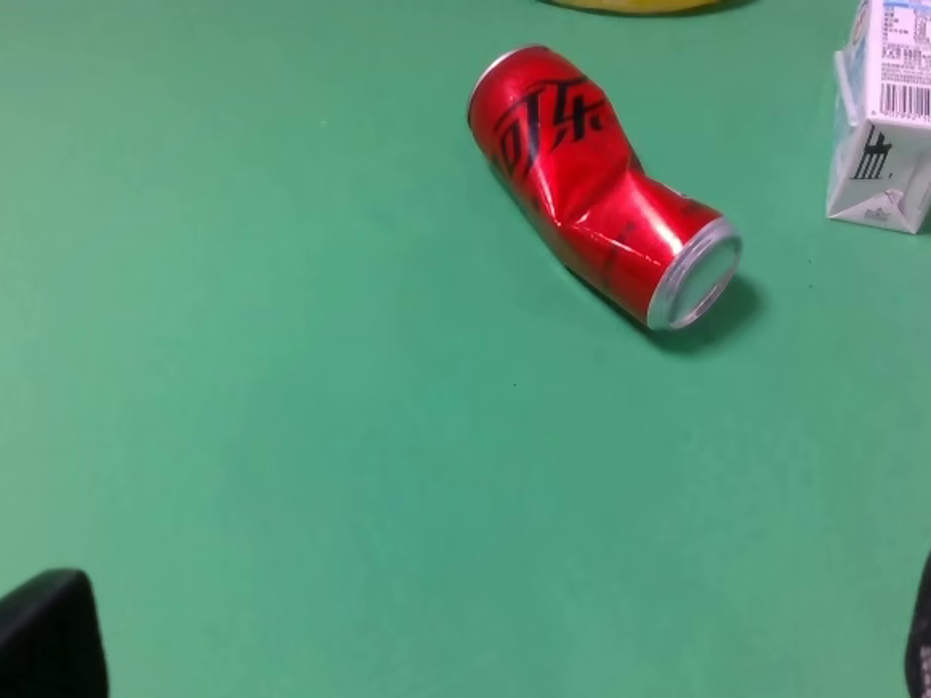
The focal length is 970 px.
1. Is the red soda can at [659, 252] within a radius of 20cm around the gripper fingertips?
No
